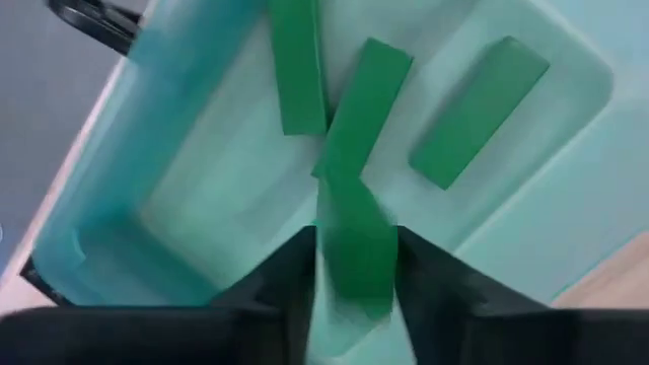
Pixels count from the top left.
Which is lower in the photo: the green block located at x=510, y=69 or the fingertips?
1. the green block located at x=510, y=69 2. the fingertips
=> 2. the fingertips
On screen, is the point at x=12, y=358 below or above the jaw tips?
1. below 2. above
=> 1. below
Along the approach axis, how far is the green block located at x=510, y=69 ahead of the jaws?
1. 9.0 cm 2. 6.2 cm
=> 2. 6.2 cm
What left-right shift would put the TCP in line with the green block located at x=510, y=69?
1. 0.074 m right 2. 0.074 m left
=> 1. 0.074 m right
